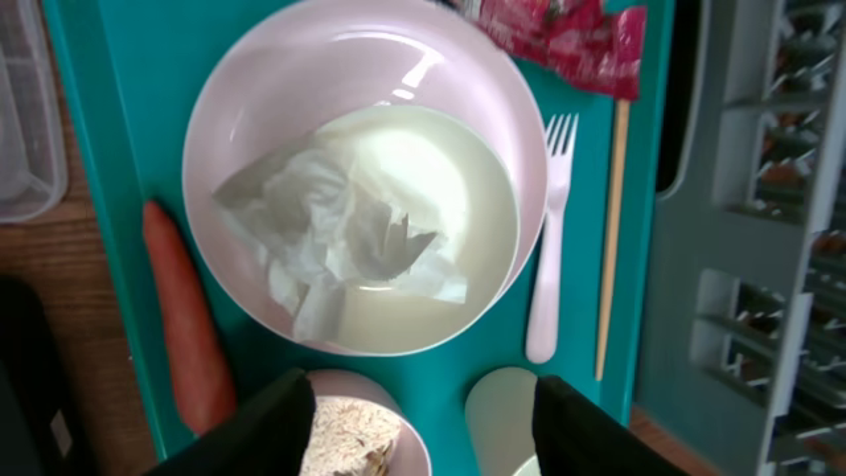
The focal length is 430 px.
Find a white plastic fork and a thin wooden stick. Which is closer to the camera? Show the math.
White plastic fork: at (542, 335), depth ~ 27.9 cm
Thin wooden stick: at (621, 120), depth ~ 25.4 cm
Compare the depths: 25.4 < 27.9
Answer: thin wooden stick
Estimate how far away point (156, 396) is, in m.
0.232
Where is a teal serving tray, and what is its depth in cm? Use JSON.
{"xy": [139, 48], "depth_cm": 19.9}
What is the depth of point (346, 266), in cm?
17.3
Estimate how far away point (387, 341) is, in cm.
22.1
